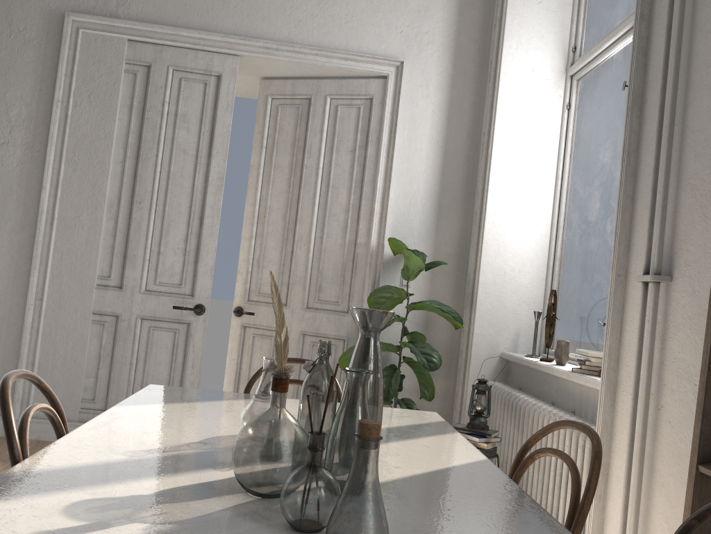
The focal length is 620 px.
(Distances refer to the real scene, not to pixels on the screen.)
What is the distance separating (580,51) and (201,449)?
3.76 meters

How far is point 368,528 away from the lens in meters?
0.94

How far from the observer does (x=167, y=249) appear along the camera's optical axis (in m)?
4.34

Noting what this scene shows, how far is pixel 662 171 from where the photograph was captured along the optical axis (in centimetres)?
207

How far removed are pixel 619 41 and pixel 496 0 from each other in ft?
3.53

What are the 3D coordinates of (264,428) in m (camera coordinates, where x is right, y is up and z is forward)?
(-0.17, -0.30, 1.19)

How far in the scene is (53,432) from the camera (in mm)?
4167

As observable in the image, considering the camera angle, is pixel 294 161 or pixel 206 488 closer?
pixel 206 488

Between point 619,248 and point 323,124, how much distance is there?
2.86 m

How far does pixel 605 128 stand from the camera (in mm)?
3636

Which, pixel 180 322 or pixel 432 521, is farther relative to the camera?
pixel 180 322

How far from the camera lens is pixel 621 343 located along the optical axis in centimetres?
221

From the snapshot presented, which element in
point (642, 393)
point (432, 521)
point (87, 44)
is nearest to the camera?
point (432, 521)

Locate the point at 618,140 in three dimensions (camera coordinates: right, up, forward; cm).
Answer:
(148, 74, 347)

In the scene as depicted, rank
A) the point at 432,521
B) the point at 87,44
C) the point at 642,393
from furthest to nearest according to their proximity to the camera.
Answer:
the point at 87,44 → the point at 642,393 → the point at 432,521

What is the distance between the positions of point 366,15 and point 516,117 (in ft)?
4.37

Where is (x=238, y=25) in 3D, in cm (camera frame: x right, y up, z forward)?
(-83, 176, 439)

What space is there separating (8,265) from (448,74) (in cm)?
337

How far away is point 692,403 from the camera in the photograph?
1780 mm

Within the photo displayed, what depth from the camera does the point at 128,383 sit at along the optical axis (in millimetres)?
4261

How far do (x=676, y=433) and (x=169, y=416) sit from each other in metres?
1.51

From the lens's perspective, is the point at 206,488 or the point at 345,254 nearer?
the point at 206,488

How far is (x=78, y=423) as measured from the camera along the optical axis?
4.19 m
